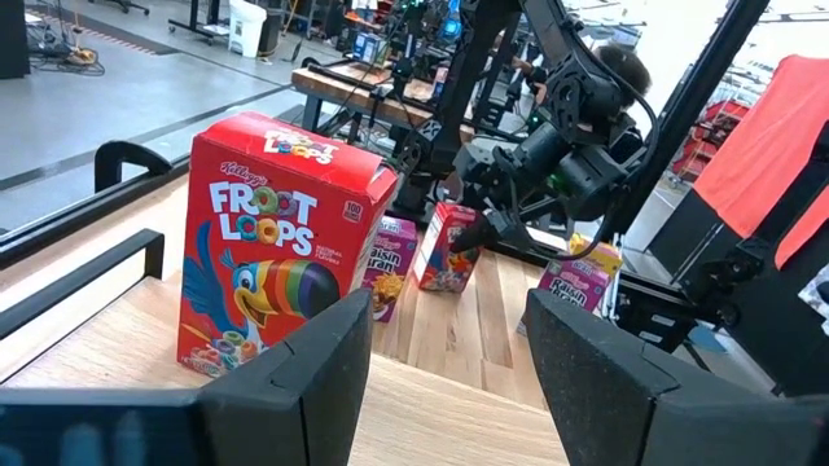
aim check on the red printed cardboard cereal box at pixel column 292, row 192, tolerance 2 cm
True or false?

false

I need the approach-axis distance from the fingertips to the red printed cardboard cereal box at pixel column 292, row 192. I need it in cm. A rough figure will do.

5 cm in the pointing direction.

